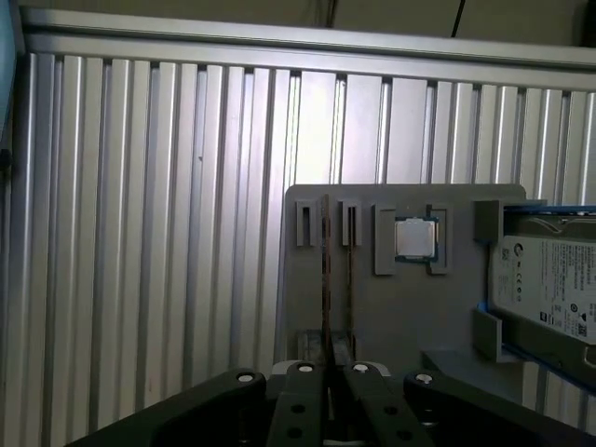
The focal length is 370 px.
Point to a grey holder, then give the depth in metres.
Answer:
(372, 307), 0.310 metres

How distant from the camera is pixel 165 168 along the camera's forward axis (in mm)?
308

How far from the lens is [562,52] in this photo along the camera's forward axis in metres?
0.31

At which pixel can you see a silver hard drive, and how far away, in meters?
(549,288), 0.237 meters

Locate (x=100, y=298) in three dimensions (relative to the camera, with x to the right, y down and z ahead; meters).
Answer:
(-0.169, 0.061, 0.311)

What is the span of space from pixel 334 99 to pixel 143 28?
0.17 metres

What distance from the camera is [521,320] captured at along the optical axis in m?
0.27

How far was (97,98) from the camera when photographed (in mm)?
305

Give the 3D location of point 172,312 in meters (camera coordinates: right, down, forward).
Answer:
(-0.107, 0.072, 0.312)

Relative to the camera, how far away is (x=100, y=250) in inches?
12.19

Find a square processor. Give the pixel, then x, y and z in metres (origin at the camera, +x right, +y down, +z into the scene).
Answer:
(414, 237), at (0.095, 0.008, 0.301)

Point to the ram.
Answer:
(325, 271)

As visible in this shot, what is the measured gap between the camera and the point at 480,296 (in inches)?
12.29

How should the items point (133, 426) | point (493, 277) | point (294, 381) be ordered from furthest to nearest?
point (493, 277)
point (294, 381)
point (133, 426)

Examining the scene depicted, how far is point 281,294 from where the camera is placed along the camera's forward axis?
313mm

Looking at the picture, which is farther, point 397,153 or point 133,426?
point 397,153

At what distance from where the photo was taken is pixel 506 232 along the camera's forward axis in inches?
11.07

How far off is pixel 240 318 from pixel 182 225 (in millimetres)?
93

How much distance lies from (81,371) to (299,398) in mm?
298

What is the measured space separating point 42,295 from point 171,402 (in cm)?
28.7
